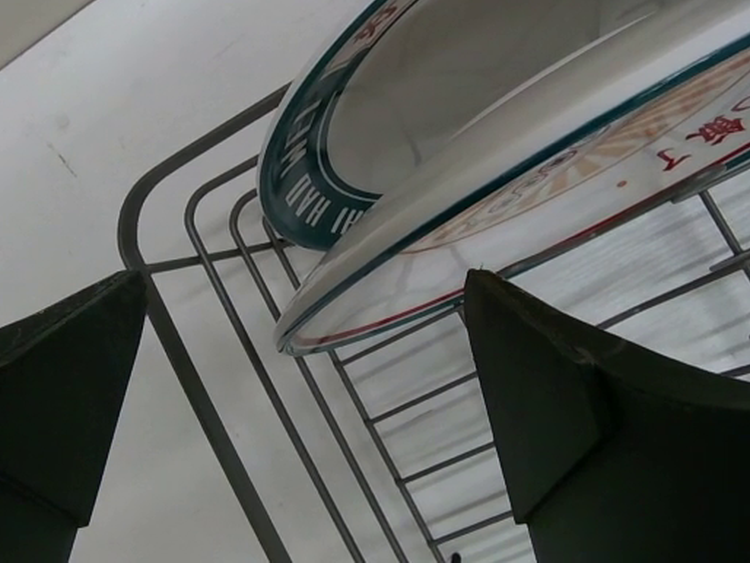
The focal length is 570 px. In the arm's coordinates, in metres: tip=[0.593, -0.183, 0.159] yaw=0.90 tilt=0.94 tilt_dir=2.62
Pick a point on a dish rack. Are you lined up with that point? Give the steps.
Dish rack: pixel (741, 257)
Going straight down, the gripper lands at: (366, 264)
Offset right in the image ~ 0.165 m
Offset up in the image ~ 0.003 m
Image right, in the arm's axes = (cos(yaw), sin(yaw)) = (cos(0.90), sin(0.90)) = (0.622, 0.783)
Image up, in the arm's axes = (-sin(yaw), cos(yaw)) = (-0.783, 0.622)
Move = offset right * image right + offset up * image up = 0.165 * (0.622, 0.783) + 0.003 * (-0.783, 0.622) = (0.100, 0.131) m
Goal = tip + move = (0.593, -0.183) + (0.100, 0.131) = (0.693, -0.052) m
Length of the move = sqrt(0.100**2 + 0.131**2) = 0.165 m
Lined up (within 0.02 m)? 0.165 >= 0.02, so no
